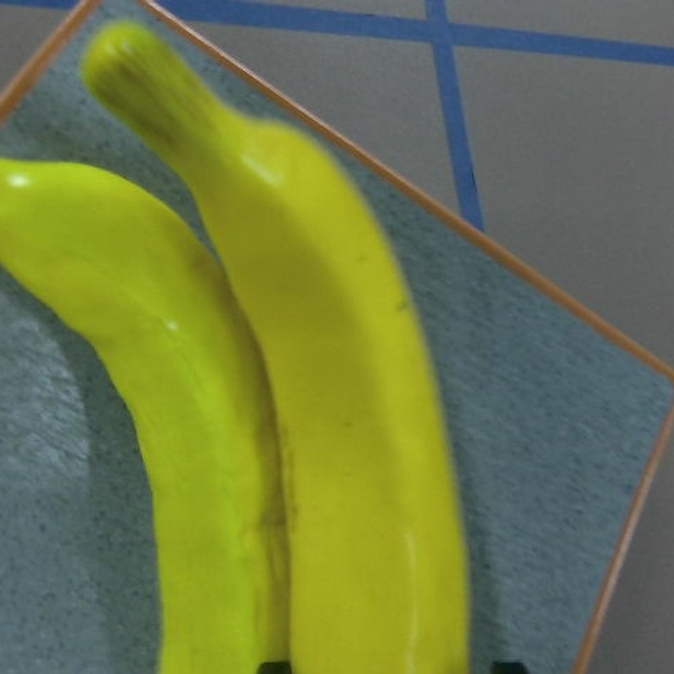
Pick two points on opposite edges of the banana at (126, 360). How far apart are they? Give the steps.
Actual span: about 12.2 cm
Opposite edges: (10, 159), (287, 638)
Apparent span = sqrt((287 - 10)^2 + (638 - 159)^2) = 553 px
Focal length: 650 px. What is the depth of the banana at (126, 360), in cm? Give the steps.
Distance from the camera = focal length * actual span / apparent span = 650 * 12.2 / 553 = 14.3 cm
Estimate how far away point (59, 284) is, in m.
0.144
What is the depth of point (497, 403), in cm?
20.2
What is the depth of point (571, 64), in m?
0.310
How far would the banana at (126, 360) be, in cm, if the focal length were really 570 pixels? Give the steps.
Distance from the camera = focal length * actual span / apparent span = 570 * 12.2 / 553 = 12.6 cm
